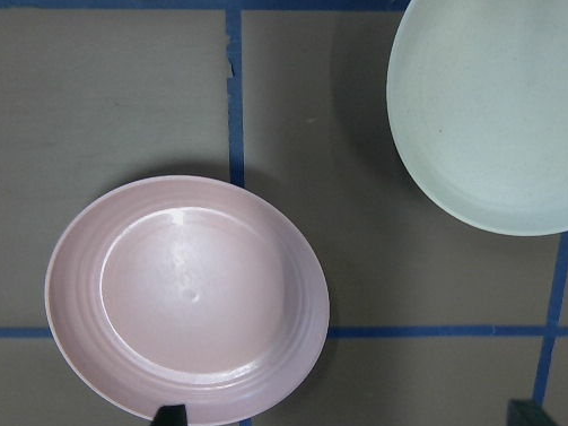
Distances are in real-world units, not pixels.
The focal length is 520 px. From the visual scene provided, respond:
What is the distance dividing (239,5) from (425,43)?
0.394 feet

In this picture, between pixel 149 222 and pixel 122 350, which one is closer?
pixel 149 222

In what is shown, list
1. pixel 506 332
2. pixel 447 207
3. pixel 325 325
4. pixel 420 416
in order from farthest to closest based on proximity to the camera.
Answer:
pixel 420 416
pixel 506 332
pixel 325 325
pixel 447 207

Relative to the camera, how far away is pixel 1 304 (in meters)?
0.409

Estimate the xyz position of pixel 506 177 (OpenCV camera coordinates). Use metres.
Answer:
(0.155, -0.024, 0.360)

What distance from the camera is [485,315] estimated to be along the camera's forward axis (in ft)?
1.317

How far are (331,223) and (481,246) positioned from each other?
0.114 metres

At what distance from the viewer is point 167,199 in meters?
0.370

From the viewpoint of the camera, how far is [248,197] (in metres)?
0.357

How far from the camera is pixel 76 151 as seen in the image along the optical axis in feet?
1.216

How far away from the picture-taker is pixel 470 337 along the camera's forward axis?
408 millimetres

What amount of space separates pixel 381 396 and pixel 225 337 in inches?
5.44

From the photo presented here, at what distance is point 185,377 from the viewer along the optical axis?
41.9 centimetres

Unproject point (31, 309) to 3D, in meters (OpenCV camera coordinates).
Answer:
(-0.195, 0.074, 0.409)

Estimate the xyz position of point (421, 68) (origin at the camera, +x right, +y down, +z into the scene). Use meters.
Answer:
(0.088, -0.093, 0.336)

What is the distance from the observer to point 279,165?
370 mm

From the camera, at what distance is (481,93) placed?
1.130 ft

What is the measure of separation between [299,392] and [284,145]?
0.205 m

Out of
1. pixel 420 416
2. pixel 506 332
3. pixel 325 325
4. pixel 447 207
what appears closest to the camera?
pixel 447 207

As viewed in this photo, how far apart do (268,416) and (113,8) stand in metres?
0.330

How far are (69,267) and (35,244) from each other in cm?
3.3

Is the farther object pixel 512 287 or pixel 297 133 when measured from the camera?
pixel 512 287

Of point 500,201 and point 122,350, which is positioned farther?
point 122,350
